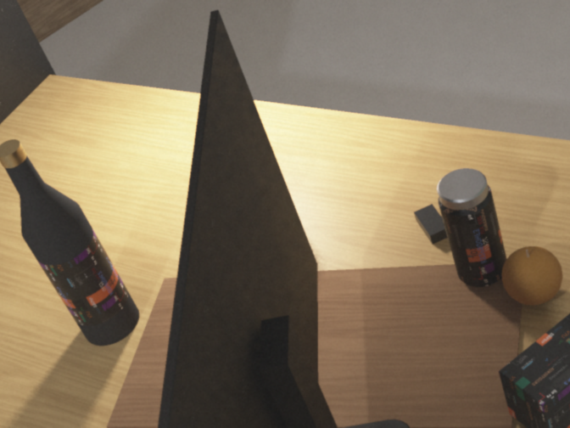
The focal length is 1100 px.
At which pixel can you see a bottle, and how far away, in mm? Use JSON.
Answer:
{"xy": [69, 253], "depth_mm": 1299}

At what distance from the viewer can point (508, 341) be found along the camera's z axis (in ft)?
3.976

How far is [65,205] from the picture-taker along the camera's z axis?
4.228 ft

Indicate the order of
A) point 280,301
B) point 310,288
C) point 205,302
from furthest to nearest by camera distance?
point 310,288 → point 280,301 → point 205,302

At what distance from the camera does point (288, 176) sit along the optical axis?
60.76 inches

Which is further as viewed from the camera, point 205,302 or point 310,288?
point 310,288

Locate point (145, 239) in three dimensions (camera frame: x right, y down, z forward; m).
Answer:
(-0.194, 0.036, 1.533)

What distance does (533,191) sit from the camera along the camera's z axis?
1.377 m

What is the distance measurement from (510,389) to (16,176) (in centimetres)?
59.1

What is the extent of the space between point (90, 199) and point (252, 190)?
0.671 m

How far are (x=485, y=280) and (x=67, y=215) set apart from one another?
49.2cm

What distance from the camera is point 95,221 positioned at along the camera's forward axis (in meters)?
1.598

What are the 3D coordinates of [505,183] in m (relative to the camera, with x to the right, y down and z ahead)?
(0.284, -0.040, 1.403)

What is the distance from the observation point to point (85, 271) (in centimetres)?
132.2

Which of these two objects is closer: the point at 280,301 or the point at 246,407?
the point at 246,407

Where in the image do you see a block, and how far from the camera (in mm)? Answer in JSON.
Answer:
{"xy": [431, 223], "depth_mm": 1366}

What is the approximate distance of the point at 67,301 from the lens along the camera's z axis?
4.448 feet

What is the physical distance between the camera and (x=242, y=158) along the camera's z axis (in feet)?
3.312

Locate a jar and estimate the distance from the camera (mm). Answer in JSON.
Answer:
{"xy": [472, 227], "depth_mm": 1211}

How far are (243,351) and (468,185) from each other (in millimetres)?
426
